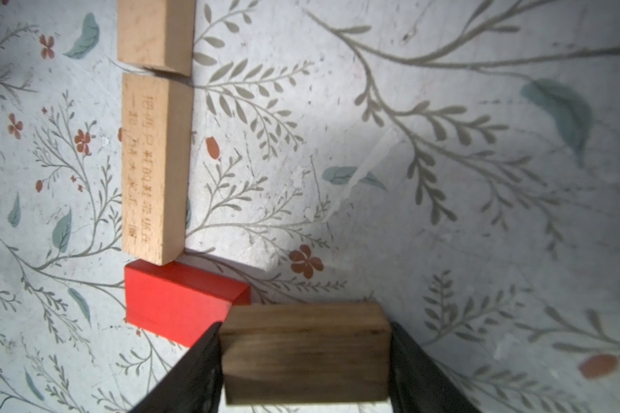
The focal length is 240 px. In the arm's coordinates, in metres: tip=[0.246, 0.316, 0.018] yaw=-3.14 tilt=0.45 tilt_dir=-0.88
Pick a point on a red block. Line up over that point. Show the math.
Red block: pixel (178, 298)
Where the gripper would land: (309, 335)
Error right in the image ≈ -0.059 m
Error up in the image ≈ 0.008 m
Image right, in the arm's axes = (cos(yaw), sin(yaw)) = (cos(-3.14), sin(-3.14)) = (-1.000, -0.002)
Image up, in the arm's axes = (-sin(yaw), cos(yaw)) = (0.002, -1.000)
Move = error right × image right + error up × image up = -0.059 × (-1.000, -0.002) + 0.008 × (0.002, -1.000) = (0.059, -0.008) m
Goal = tip + move = (0.246, 0.316) + (0.059, -0.008) = (0.305, 0.308) m
Length of the move = √(0.059² + (-0.008)²) = 0.060 m
Lined up already (within 0.02 m)? 0.060 ≥ 0.02, so no
